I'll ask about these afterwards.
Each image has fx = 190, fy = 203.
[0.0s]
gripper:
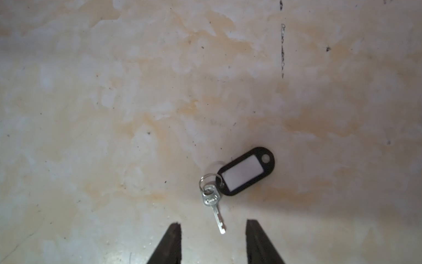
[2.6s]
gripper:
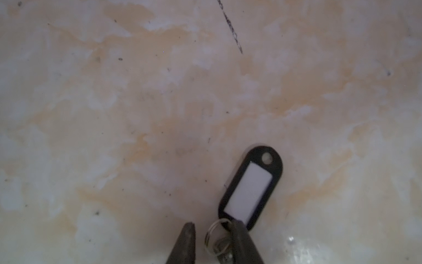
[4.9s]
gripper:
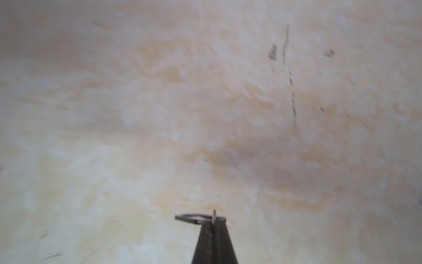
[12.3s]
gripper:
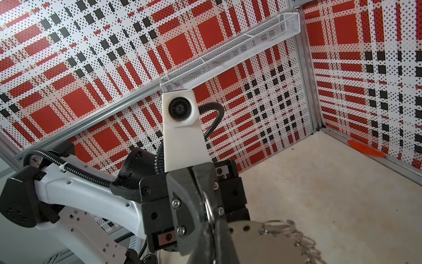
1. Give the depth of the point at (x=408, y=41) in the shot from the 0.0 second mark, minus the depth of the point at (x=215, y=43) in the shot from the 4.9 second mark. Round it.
-13 cm
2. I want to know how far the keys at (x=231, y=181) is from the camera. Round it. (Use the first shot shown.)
14 cm
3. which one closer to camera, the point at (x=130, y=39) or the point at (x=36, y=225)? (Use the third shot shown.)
the point at (x=36, y=225)
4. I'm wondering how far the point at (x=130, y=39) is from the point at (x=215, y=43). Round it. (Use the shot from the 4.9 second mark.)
12 cm
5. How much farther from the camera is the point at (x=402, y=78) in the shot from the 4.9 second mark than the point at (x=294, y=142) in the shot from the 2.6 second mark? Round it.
13 cm
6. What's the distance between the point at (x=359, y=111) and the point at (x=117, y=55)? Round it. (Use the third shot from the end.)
14 cm
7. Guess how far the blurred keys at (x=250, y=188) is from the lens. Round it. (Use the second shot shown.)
10 cm
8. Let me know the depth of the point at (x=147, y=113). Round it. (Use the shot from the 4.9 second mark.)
24 cm
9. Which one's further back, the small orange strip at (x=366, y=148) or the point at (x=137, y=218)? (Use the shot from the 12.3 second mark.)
the small orange strip at (x=366, y=148)
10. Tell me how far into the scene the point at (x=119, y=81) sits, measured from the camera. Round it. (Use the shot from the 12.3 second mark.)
61 cm
